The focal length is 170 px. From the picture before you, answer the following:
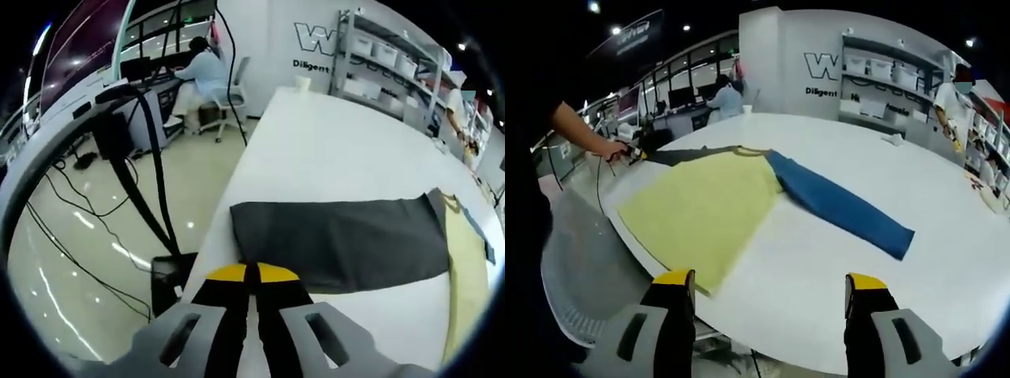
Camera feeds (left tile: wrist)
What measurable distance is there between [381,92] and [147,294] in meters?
3.29

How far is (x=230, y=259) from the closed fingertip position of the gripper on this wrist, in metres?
0.02

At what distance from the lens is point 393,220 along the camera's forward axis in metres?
0.15

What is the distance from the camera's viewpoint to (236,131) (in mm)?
1982

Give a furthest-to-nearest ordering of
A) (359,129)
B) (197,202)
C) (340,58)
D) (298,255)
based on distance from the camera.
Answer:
1. (340,58)
2. (197,202)
3. (359,129)
4. (298,255)

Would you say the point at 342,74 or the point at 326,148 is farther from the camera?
the point at 342,74

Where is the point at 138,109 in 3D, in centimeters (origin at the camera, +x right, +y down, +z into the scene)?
(-122.4, -82.4, 129.1)

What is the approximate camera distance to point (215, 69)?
4.479 ft

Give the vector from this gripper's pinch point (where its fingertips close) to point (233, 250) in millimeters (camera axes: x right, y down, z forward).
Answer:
(-16, 1, 7)

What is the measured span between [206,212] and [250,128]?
4.668 ft

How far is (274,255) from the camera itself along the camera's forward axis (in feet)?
0.42

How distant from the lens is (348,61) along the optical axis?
1.22 m

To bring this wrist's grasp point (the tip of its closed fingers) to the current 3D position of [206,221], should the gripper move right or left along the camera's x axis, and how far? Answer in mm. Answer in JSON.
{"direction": "left", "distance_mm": 312}

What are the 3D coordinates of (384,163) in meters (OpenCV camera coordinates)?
(0.250, -0.049, 0.251)

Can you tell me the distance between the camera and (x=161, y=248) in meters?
0.85

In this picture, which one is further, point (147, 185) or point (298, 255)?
point (147, 185)

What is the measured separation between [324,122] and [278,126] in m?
0.13

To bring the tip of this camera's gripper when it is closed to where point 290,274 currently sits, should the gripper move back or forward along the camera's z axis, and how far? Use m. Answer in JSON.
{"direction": "back", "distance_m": 0.036}

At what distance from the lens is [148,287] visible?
65.3cm

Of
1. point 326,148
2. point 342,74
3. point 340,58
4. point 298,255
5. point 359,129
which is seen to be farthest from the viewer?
point 340,58

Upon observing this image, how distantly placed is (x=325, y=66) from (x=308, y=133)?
2.36 m

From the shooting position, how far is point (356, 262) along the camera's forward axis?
12.1 centimetres

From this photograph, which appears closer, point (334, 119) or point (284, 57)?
point (334, 119)

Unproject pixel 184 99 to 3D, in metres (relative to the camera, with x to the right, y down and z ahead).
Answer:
(-0.745, -0.931, 1.460)

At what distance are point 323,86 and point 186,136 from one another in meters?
2.02

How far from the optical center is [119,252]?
765mm

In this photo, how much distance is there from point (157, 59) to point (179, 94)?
168.9cm
